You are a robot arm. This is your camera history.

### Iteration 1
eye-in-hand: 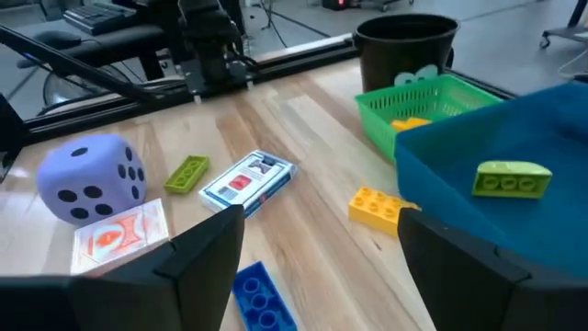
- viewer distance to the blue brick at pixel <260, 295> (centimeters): 24
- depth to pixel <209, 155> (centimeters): 43

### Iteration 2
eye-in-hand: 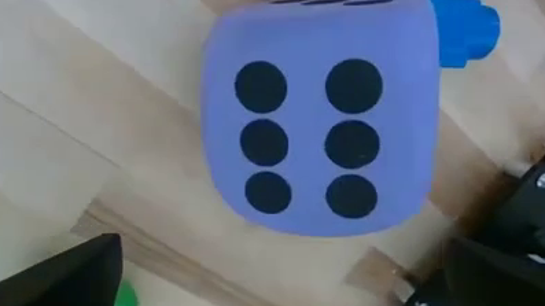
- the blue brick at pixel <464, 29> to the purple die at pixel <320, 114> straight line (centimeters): 11

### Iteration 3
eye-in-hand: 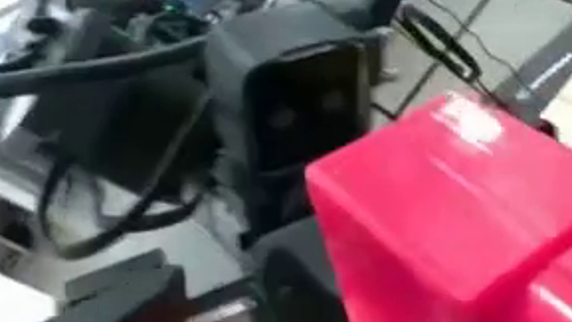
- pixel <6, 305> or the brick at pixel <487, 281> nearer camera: brick at pixel <487, 281>

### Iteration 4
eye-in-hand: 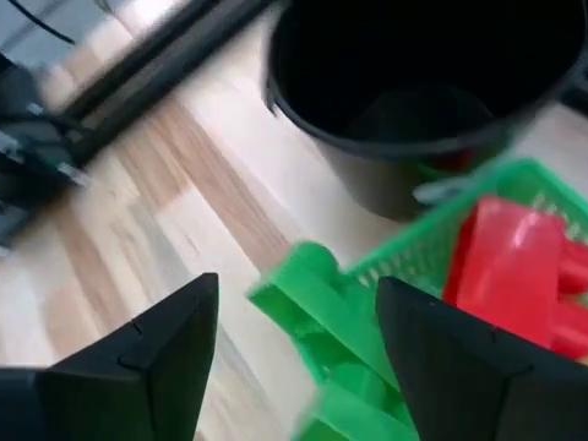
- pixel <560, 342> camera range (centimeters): 17
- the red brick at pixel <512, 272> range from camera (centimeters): 18
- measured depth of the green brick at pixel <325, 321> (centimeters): 18
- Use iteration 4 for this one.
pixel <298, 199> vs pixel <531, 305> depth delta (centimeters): 13
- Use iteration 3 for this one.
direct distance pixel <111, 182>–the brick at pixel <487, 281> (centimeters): 21
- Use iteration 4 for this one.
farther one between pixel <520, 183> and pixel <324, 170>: pixel <324, 170>
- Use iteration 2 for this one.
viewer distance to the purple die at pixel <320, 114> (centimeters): 14
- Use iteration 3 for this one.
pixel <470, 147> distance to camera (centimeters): 9
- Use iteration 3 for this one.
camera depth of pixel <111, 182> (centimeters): 26
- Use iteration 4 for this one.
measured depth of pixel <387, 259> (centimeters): 21
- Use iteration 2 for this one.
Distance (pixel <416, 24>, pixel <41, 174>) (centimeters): 18
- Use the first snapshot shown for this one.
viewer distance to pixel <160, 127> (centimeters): 52
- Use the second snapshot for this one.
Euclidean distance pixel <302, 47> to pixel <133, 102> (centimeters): 11
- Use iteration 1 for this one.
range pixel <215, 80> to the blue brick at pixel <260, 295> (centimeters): 46
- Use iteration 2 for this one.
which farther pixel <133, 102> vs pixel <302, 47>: pixel <133, 102>
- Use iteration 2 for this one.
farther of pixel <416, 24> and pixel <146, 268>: pixel <146, 268>
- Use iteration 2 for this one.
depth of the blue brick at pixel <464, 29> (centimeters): 22
